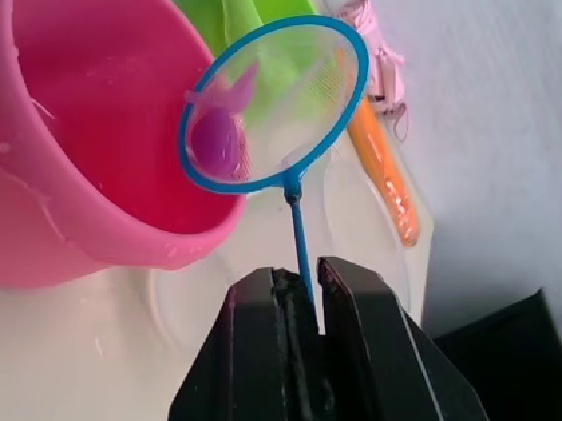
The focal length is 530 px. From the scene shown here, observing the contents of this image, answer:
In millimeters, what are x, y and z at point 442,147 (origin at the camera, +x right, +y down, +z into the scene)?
(255, -98, 840)

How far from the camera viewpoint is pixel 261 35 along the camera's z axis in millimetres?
207

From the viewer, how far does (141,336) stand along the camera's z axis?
26.0cm

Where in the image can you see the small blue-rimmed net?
[270,104]

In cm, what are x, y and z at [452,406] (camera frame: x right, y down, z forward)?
(2.0, 2.3, 5.9)

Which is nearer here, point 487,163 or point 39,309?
point 39,309

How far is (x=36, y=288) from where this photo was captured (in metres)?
0.216

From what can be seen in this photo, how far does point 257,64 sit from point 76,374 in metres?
0.153

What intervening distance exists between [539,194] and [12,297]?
2.675 feet

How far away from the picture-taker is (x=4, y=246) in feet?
0.606

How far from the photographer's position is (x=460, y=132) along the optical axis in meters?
0.820

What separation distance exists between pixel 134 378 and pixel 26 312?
0.208ft

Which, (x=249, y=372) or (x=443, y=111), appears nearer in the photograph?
(x=249, y=372)

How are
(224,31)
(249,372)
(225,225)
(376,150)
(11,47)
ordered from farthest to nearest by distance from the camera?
1. (376,150)
2. (224,31)
3. (225,225)
4. (11,47)
5. (249,372)

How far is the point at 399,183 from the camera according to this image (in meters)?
0.691

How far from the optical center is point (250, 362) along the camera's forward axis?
6.3 centimetres

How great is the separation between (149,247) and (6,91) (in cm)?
6.1

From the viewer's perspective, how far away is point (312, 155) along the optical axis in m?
0.177
